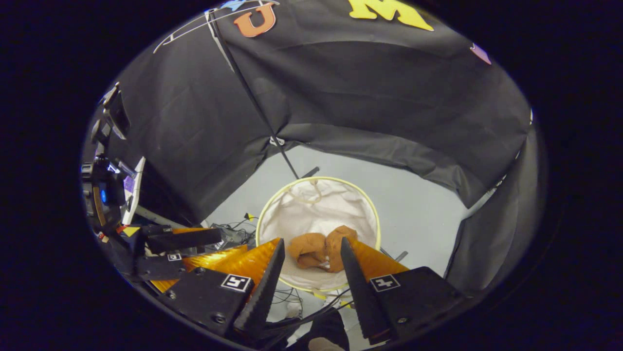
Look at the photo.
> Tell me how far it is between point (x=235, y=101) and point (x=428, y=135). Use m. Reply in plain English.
Taking depth into account, point (x=235, y=101) and point (x=428, y=135) are 1.111m apart.
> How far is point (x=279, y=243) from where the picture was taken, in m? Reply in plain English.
The scene depth at point (x=279, y=243) is 0.142m.
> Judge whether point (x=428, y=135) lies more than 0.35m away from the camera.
yes
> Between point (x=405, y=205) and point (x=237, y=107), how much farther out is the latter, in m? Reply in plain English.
Measured from the camera, point (x=237, y=107) sits behind point (x=405, y=205) by 0.136m.
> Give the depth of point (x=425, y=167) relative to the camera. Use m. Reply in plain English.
Seen from the camera, point (x=425, y=167) lies at a depth of 0.690m.
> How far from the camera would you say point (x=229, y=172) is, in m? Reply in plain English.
The distance between the camera and point (x=229, y=172) comes out to 1.053m.
